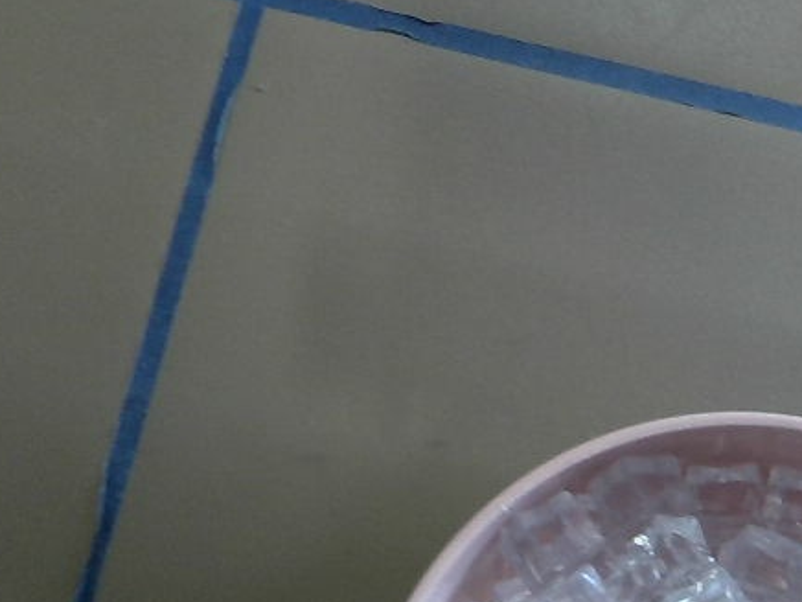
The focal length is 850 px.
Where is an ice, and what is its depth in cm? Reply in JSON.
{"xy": [769, 564], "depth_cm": 26.9}
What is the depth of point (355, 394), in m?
0.328
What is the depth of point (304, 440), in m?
0.328
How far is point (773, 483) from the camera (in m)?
0.273
